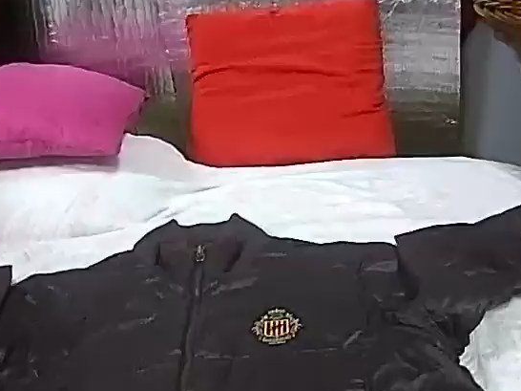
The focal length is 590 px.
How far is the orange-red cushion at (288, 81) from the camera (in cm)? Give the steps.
Actual size ≈ 39.0 cm
Edges: (192, 89), (383, 75)
Size in the image = √((383 - 192)² + (89 - 75)²) = 192 px
Distance from the camera = focal length × actual size / size in the image = 590 × 39.0 / 192 = 119.8 cm
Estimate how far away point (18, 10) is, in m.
1.230
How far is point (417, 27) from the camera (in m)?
1.155
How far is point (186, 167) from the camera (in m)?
1.016
